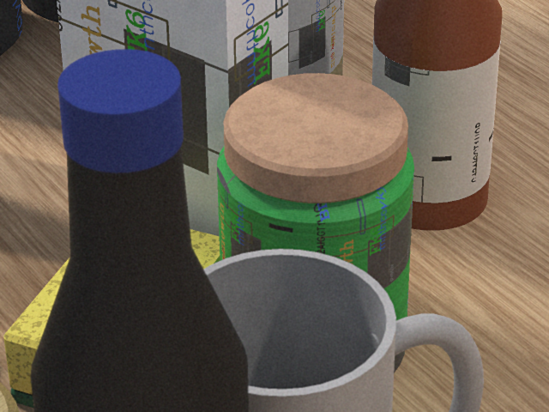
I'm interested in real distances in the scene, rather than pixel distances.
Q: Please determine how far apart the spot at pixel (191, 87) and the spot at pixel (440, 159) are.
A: The real-world distance between the spot at pixel (191, 87) and the spot at pixel (440, 159) is approximately 122mm.
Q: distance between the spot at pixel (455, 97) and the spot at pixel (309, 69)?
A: The distance of the spot at pixel (455, 97) from the spot at pixel (309, 69) is about 83mm.
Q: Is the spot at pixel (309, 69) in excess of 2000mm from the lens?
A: no
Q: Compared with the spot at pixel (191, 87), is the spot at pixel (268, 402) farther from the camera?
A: no
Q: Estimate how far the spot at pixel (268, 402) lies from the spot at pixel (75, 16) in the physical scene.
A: As the crow flies, the spot at pixel (75, 16) to the spot at pixel (268, 402) is 241mm.
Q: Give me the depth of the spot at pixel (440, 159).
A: Measured from the camera, the spot at pixel (440, 159) is 740mm away.
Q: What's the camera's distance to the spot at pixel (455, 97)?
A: From the viewpoint of this photo, the spot at pixel (455, 97) is 723mm away.
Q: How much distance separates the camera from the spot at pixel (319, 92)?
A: From where the picture was taken, the spot at pixel (319, 92) is about 647mm away.
